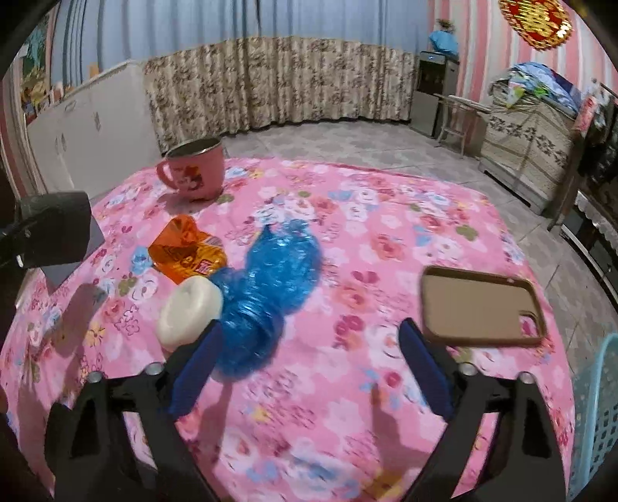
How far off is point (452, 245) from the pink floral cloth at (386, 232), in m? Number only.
0.076
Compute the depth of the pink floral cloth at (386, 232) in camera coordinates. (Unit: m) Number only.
0.243
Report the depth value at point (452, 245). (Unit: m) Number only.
0.225
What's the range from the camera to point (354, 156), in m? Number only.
1.580
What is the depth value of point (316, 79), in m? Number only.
1.872
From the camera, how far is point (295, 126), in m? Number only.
2.119
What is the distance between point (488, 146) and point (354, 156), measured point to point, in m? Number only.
1.218
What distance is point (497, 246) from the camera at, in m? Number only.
0.223
